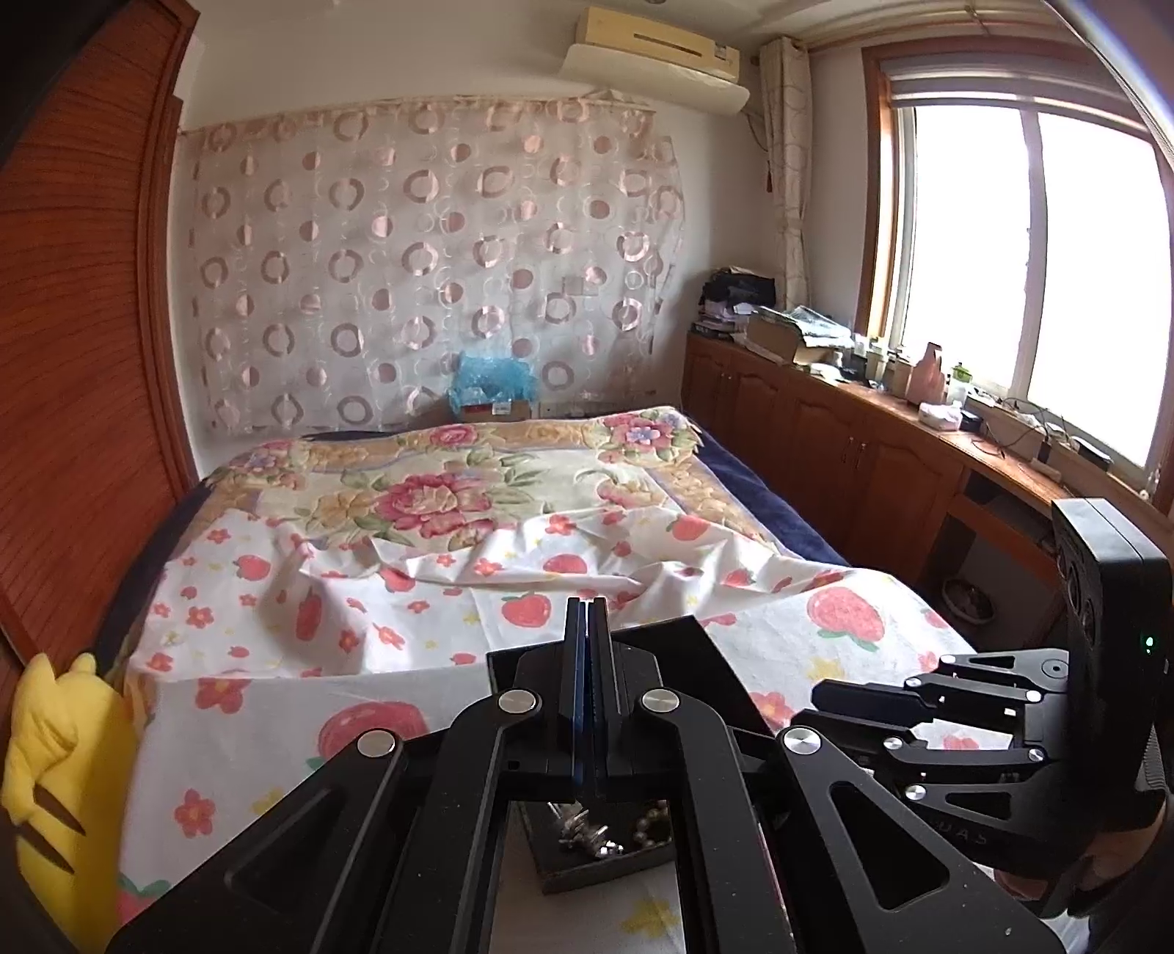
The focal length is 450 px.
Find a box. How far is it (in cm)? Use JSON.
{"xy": [511, 409], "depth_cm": 184.7}
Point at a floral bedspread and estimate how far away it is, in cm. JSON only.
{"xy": [340, 591], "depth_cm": 59.1}
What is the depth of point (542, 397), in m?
2.069
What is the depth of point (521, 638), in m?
0.639
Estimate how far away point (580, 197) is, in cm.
166.1
